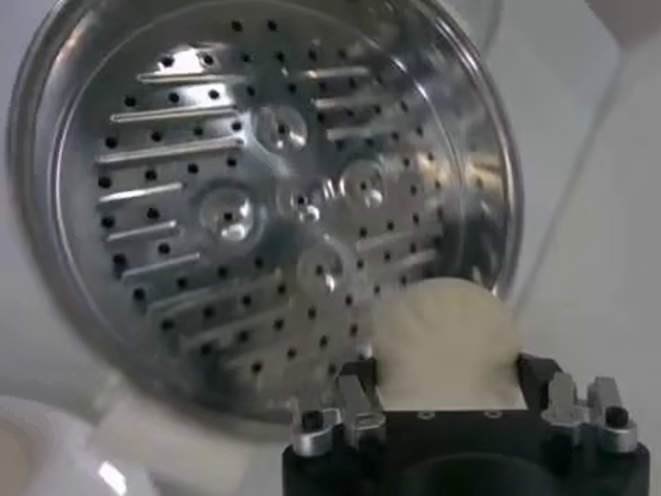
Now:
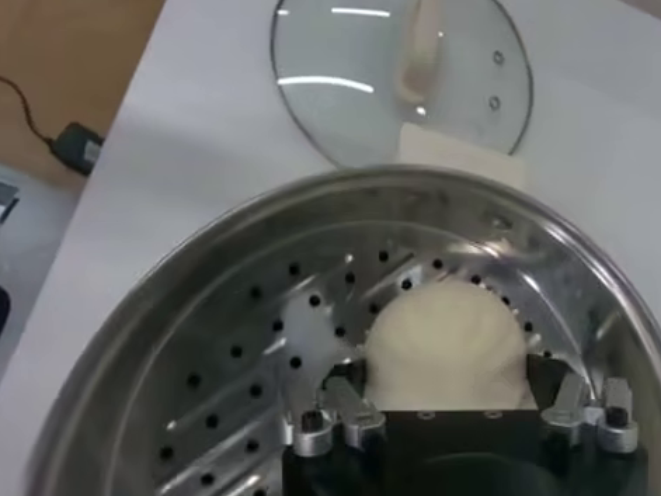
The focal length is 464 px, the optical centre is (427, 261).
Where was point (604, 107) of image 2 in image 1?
[543, 73]
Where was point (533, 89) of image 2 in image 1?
[495, 32]
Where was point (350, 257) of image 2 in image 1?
[317, 40]
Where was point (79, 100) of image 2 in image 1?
out of view
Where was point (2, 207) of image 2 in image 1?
out of view
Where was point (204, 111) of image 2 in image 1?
out of view
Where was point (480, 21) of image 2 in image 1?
out of view
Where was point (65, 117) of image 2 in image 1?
out of view
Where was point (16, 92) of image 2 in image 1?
out of view
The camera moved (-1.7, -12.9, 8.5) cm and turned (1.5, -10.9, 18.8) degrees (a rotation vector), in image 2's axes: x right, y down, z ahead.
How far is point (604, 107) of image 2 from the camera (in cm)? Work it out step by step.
Match in image 1: (543, 73)
Lens distortion: small
Without the rotation = (543, 73) rotated by (-1.5, 10.9, -18.8) degrees = (569, 34)
Parallax in y = 34 - 107 = -73 px
Pixels from centre = 34 - 261 = -227 px
Depth = (focal length * move down - pixels from centre * move ahead) / parallax = (464 * (-12.9) - (-227) * 8.5) / (-73) = (-5985.6 - (-1929.5)) / (-73) = -4056.1 / (-73) = 55.6 cm
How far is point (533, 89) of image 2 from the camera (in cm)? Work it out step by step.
Match in image 1: (495, 32)
Lens distortion: small
Without the rotation = (495, 32) rotated by (-1.5, 10.9, -18.8) degrees = (507, 16)
Parallax in y = 16 - 89 = -73 px
Pixels from centre = 16 - 261 = -245 px
Depth = (focal length * move down - pixels from centre * move ahead) / parallax = (464 * (-12.9) - (-245) * 8.5) / (-73) = (-5985.6 - (-2082.5)) / (-73) = -3903.1 / (-73) = 53.5 cm
